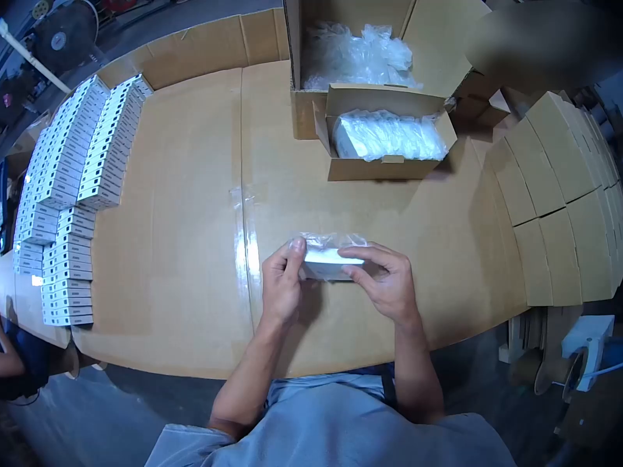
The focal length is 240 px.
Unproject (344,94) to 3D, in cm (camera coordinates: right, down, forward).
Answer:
(5.4, -21.9, 33.3)

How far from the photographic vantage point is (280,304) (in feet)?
0.98

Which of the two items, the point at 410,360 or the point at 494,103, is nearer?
the point at 410,360

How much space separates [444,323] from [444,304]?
4.0 cm

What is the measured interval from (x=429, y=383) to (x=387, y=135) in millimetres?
433

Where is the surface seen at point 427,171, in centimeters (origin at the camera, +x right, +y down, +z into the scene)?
(26.0, -13.7, 48.1)

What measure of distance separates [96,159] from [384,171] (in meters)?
0.67

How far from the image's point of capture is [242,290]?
16.84 inches

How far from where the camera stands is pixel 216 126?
19.34 inches

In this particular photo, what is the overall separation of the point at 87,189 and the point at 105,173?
0.195 feet

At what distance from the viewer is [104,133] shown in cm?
39.4

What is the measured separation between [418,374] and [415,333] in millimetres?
85

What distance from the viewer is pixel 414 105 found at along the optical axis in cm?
36.1

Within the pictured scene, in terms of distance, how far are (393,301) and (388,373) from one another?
9.37 inches

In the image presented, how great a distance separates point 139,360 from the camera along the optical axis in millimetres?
381

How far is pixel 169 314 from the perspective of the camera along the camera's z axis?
1.346ft

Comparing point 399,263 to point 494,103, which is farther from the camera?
point 494,103

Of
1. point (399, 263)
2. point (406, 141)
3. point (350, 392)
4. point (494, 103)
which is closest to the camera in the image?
point (399, 263)

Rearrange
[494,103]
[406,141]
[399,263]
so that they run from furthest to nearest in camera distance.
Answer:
[494,103], [406,141], [399,263]

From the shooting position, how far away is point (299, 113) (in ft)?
1.30

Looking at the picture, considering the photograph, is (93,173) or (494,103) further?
(494,103)

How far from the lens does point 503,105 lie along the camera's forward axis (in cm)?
43.7

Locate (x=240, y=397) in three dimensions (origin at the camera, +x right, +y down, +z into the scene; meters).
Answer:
(-0.112, 0.266, 0.309)
